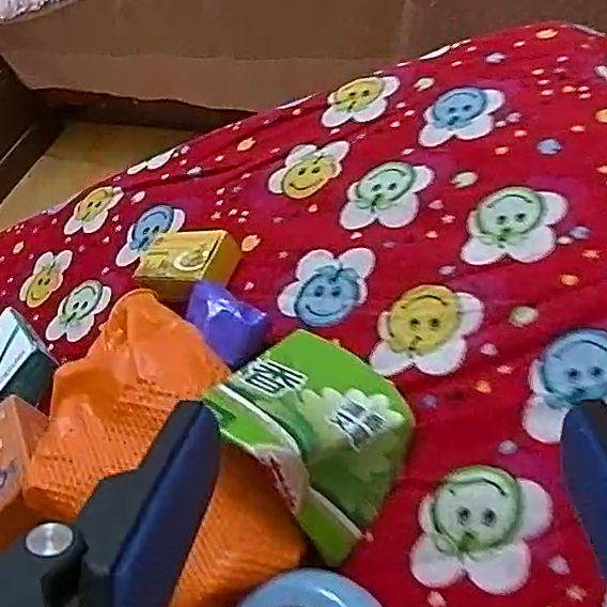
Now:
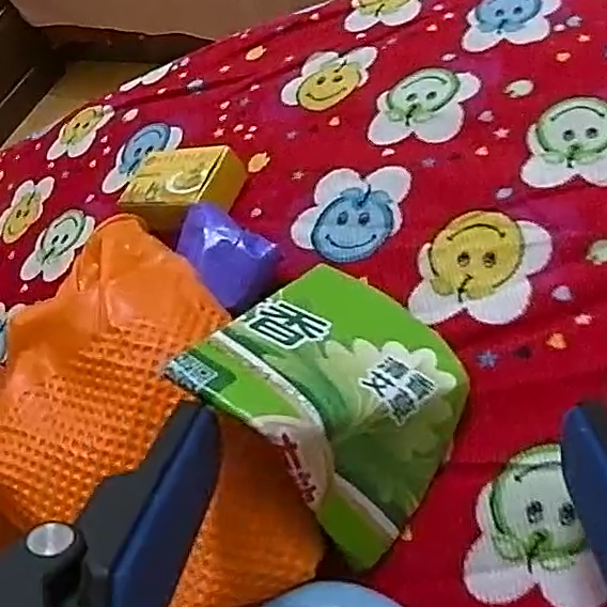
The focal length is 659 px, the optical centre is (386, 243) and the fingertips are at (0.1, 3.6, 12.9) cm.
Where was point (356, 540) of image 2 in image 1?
[328, 539]
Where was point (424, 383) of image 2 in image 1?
[377, 420]
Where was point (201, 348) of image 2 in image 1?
[208, 396]
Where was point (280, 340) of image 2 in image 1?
[267, 390]
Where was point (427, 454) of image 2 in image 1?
[382, 475]
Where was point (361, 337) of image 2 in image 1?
[329, 385]
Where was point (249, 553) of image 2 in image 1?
[245, 546]
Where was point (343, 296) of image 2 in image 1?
[318, 354]
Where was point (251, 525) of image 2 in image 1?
[246, 525]
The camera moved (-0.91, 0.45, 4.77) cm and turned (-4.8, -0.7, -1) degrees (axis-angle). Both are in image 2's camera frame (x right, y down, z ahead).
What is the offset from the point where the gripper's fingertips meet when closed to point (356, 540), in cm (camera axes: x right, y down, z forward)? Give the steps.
Match in image 1: (328, 539)
Lens distortion: too large to triangulate
Depth by eye ≈ 13.1 cm
Right of the camera ≈ -0.7 cm
Down from the camera ≈ 6.4 cm
Offset = (right, down, depth) - fingertips = (-0.7, 6.4, 13.1) - (0.1, 3.6, 12.9) = (-0.8, 2.8, 0.2) cm
Between the fingers? no
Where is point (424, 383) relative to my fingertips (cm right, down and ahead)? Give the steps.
Match in image 1: (377, 420)
Lens distortion: small
Without the rotation = (377, 420) rotated by (4.8, 0.7, 1) degrees = (383, 362)
Parallax in x = 383 - 424 = -41 px
Pixels from centre = 383 - 386 = -3 px
Depth = (focal length * move right - pixels from centre * move ahead) / parallax = (659 * (-0.91) - (-3) * 4.77) / (-41) = (-599.69 - (-14.31)) / (-41) = -585.38 / (-41) = 14.3 cm
Right of the camera = (x - centre x) * depth / focal length = (424 - 386) * 14.3 / 659 = 0.8 cm
Down from the camera = (y - centre y) * depth / focal length = (383 - 243) * 14.3 / 659 = 3.0 cm
Offset = (right, down, depth) - fingertips = (0.8, 3.0, 14.3) - (0.1, 3.6, 12.9) = (0.7, -0.6, 1.4) cm
Between the fingers? maybe
